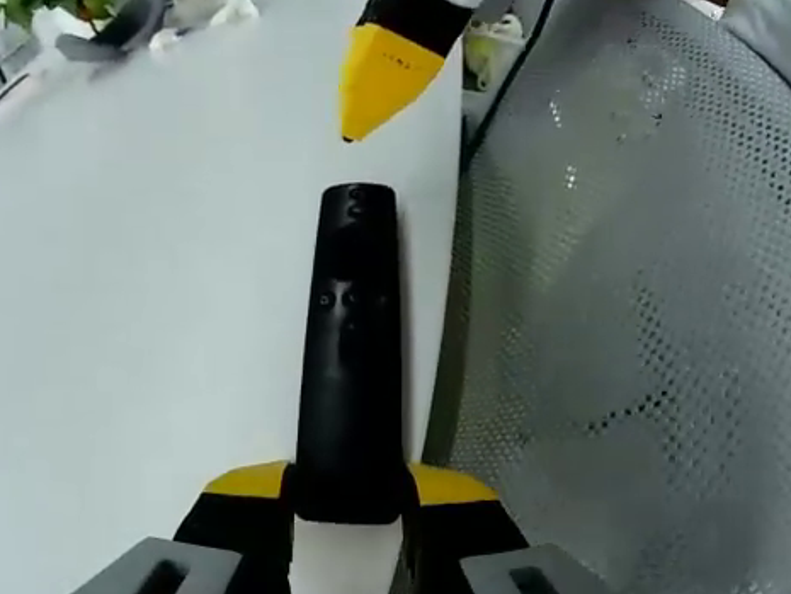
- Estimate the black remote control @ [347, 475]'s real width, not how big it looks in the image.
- 3.3 cm
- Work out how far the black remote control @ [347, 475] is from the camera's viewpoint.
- 10.2 cm
